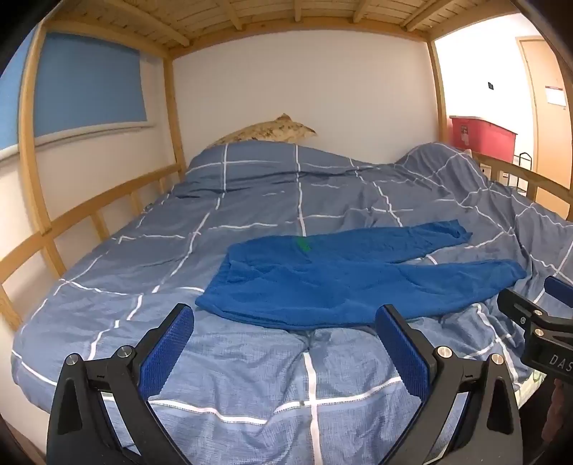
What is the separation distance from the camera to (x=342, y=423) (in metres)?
0.162

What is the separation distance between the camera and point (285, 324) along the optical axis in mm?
300

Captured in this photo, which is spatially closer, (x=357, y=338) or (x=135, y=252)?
(x=357, y=338)

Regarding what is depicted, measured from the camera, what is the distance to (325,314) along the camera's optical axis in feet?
0.990

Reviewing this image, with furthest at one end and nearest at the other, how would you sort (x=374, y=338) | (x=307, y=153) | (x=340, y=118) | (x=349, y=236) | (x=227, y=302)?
(x=340, y=118) → (x=307, y=153) → (x=349, y=236) → (x=227, y=302) → (x=374, y=338)

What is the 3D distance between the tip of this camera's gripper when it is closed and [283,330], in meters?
0.192

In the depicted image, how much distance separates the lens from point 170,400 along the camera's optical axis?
17.2cm

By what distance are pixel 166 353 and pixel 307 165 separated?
1044 millimetres

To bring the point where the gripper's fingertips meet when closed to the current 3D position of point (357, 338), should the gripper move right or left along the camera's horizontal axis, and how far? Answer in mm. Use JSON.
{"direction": "right", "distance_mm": 97}

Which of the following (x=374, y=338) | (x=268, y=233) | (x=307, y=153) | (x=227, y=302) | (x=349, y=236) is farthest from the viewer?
(x=307, y=153)

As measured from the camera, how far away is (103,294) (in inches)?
14.67

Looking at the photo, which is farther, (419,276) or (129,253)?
(129,253)

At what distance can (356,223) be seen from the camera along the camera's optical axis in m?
0.584

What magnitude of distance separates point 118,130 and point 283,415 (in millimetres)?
1335

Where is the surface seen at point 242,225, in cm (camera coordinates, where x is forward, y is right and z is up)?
(64.7, -12.4, 5.2)

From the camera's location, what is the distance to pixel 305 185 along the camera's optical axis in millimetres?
889

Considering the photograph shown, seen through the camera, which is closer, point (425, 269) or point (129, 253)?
point (425, 269)

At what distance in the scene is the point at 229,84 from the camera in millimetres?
1144

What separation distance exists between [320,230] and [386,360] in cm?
40.4

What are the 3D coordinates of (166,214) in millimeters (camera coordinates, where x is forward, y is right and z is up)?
(774, -463, 112)

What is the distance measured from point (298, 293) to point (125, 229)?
2.578ft

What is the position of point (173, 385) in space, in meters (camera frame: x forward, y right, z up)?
(0.191, -0.128, -0.165)

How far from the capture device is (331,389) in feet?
0.644

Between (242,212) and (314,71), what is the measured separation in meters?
1.129

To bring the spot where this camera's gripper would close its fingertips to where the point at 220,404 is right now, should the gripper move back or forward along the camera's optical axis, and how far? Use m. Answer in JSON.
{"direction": "forward", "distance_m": 0.050}

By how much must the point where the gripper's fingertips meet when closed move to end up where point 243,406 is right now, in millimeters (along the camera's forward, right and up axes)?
(51, -42, -136)

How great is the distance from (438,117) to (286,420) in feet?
5.944
